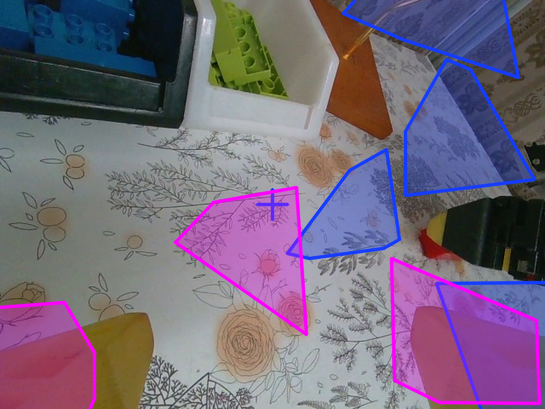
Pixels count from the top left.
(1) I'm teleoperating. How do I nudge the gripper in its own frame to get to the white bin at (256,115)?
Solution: To bring the fingertips to the white bin at (256,115), the gripper must move 1.6 cm to the left, 2.5 cm up and 17.7 cm forward.
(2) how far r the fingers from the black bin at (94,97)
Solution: The gap between the jaw tips and the black bin at (94,97) is about 16.0 cm.
